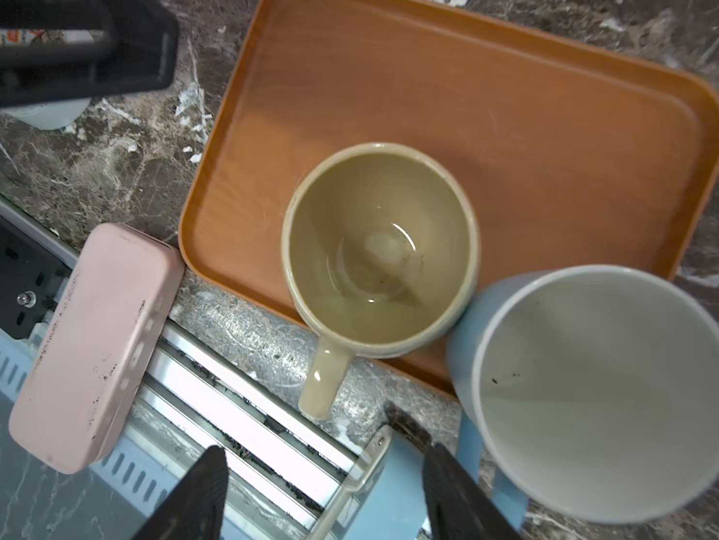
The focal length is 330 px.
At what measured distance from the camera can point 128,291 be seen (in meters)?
0.21

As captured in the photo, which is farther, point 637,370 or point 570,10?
point 570,10

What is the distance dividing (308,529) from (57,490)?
20.9 centimetres

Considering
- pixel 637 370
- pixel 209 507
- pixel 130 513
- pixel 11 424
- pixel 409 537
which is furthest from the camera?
pixel 130 513

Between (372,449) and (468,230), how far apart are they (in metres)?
0.15

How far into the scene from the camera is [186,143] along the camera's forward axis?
247 millimetres

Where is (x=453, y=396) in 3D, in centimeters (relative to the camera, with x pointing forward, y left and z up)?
(21.5, -5.8, -7.6)

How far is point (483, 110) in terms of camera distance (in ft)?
0.76

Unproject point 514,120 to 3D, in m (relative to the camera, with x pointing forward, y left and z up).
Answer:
(0.232, -0.100, 0.092)

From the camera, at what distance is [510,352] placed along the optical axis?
219 mm

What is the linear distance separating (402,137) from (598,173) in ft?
0.41

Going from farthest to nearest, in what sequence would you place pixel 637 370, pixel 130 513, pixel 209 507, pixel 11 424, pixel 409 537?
1. pixel 130 513
2. pixel 11 424
3. pixel 409 537
4. pixel 637 370
5. pixel 209 507

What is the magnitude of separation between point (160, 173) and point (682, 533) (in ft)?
1.38

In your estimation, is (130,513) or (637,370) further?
(130,513)

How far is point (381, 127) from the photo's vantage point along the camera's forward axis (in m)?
0.24

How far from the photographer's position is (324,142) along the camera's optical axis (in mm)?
238

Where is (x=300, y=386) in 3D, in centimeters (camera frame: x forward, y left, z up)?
(23.4, 4.4, -8.0)

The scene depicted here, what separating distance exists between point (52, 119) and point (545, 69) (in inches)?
14.70

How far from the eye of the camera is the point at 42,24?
0.377ft

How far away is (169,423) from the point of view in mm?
235

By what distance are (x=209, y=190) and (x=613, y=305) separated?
9.71 inches

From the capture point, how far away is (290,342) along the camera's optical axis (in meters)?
0.24
